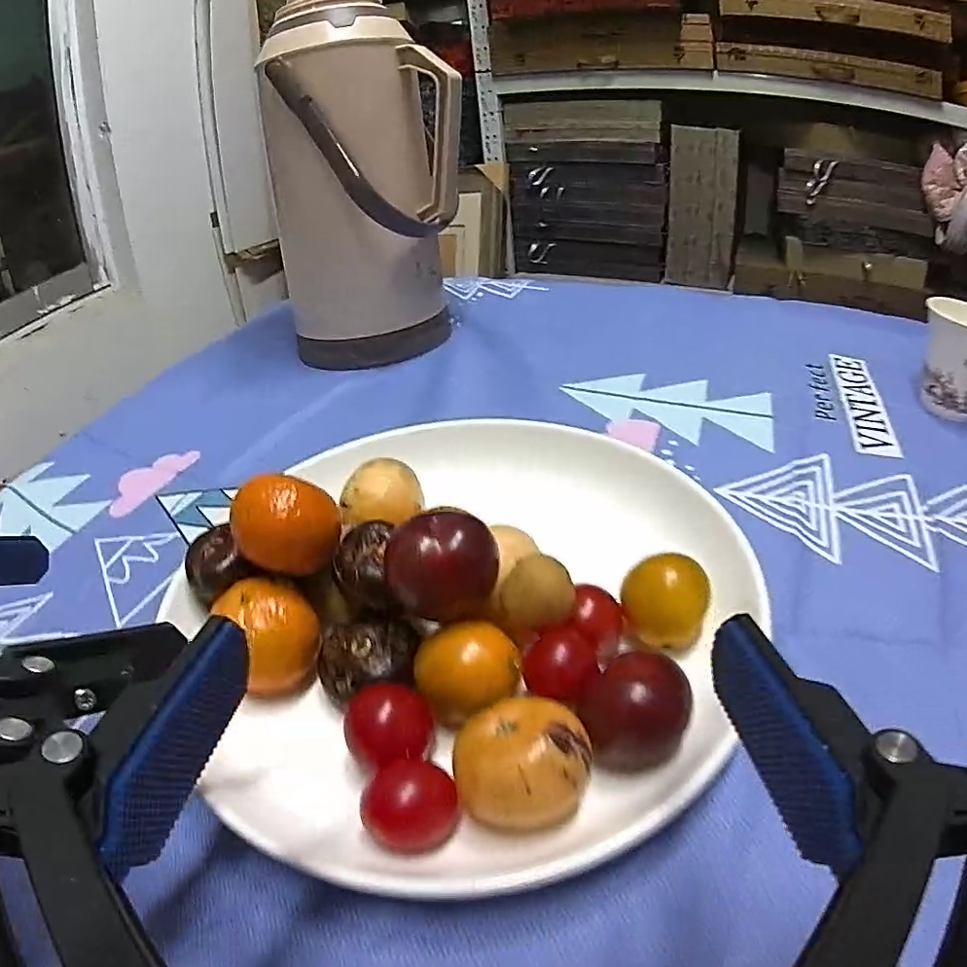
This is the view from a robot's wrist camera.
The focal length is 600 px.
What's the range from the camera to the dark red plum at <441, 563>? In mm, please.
197

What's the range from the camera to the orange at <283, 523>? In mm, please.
220

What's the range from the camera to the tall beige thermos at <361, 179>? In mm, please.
433

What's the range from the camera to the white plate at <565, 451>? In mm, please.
323

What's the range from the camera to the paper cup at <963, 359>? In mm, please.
335

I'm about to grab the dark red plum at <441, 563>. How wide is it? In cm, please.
4.1

